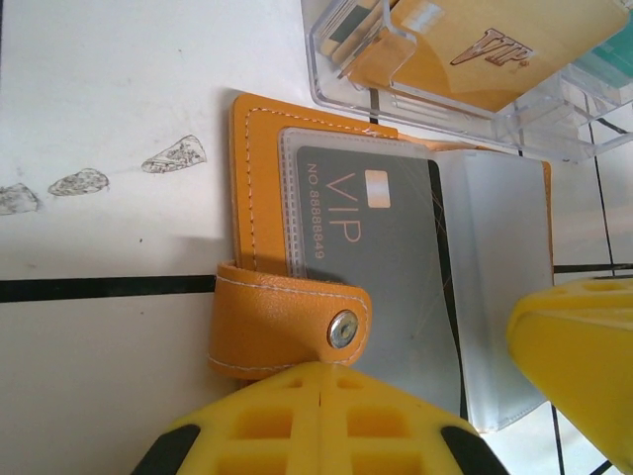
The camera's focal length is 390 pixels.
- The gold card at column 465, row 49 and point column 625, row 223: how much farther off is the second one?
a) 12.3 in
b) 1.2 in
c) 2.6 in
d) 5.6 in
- d
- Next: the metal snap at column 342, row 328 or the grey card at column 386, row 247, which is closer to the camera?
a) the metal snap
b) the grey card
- a
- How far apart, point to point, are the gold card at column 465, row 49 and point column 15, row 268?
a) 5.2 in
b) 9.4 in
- a
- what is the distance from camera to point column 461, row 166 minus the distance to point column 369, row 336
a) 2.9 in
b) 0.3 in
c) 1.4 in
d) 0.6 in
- c
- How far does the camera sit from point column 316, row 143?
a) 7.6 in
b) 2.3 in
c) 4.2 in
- c
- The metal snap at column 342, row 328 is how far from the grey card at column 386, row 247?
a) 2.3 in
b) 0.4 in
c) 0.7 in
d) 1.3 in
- d
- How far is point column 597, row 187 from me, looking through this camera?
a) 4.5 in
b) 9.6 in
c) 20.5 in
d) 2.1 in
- b
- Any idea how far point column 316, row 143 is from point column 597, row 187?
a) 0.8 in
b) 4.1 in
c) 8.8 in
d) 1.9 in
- c
